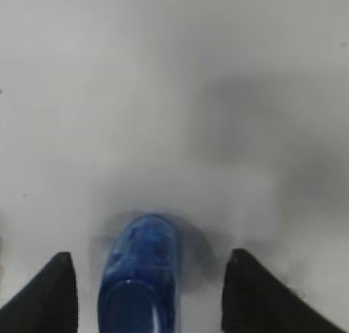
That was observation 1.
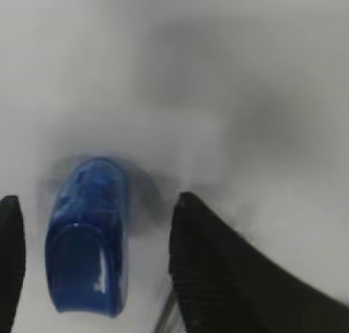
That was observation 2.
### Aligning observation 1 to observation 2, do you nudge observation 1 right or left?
left

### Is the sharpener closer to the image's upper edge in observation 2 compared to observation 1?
yes

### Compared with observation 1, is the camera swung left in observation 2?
no

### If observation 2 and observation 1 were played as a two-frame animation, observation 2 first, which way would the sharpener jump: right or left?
right

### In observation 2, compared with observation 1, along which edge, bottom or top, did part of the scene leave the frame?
top

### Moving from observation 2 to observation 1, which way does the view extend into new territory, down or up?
up

